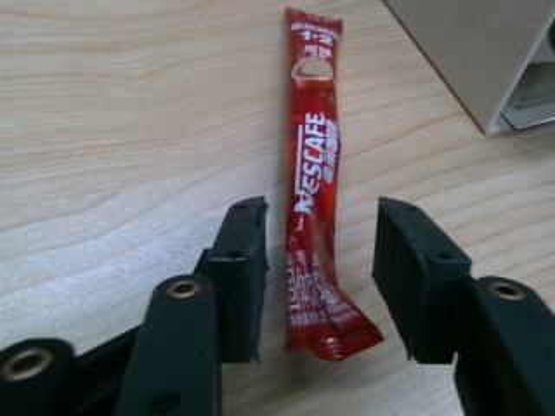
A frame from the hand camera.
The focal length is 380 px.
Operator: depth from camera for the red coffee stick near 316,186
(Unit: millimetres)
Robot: 109 mm
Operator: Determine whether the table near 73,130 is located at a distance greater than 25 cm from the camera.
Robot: no
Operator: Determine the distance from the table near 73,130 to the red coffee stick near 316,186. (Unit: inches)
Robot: 3.3 in
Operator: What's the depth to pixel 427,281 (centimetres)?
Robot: 7.1 cm
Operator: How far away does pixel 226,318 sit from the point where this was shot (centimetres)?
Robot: 7.2 cm
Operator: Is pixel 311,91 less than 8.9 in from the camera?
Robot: yes
